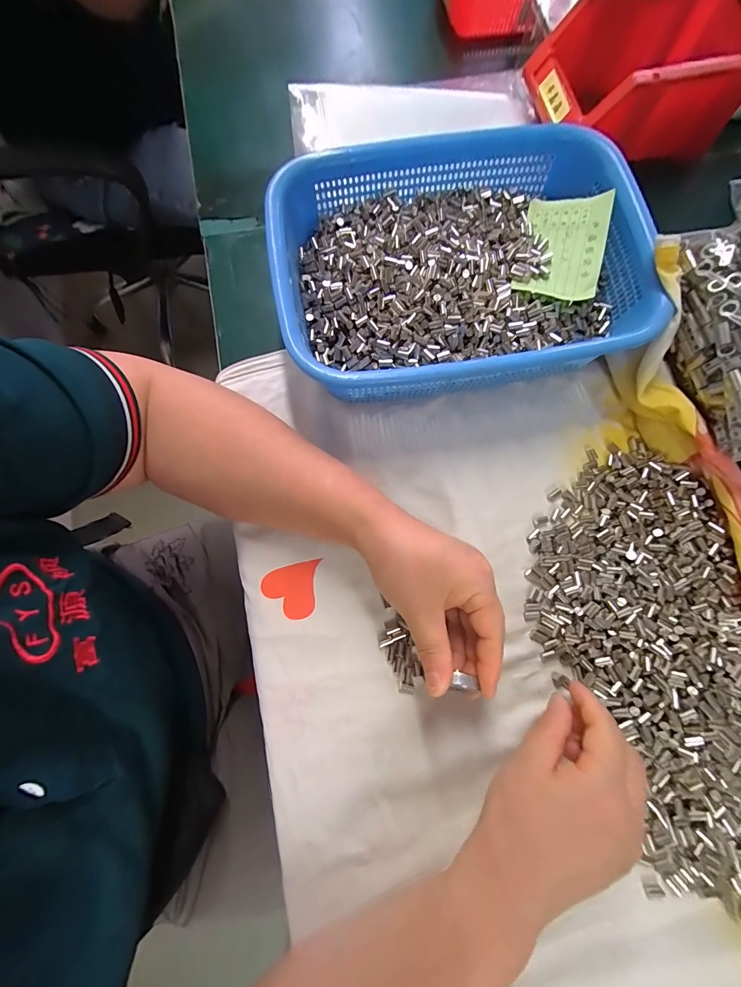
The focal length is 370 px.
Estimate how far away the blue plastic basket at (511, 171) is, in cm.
30.8
